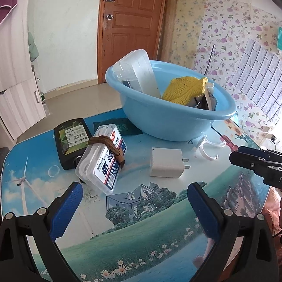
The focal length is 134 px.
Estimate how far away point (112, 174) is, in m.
0.15
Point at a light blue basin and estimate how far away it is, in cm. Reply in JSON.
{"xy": [168, 122], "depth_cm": 17.8}
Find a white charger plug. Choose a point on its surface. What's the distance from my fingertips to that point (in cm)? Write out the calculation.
Where the fingertips would meet: pixel (134, 180), depth ≈ 13.1 cm
White charger plug: pixel (166, 163), depth ≈ 17.0 cm
Ahead = object depth - fingertip depth = 17.0 - 13.1 = 3.9 cm
Right of the fingertips ≈ 4.2 cm
Down from the fingertips ≈ -1.2 cm
Total distance = √(ahead² + right² + down²) = √(3.9² + 4.2² + (-1.2)²) = 5.9 cm
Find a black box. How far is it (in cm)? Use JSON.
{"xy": [71, 141], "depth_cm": 18.6}
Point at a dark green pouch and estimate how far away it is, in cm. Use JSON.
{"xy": [125, 128], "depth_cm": 23.3}
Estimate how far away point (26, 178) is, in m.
0.15
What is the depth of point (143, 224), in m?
0.14
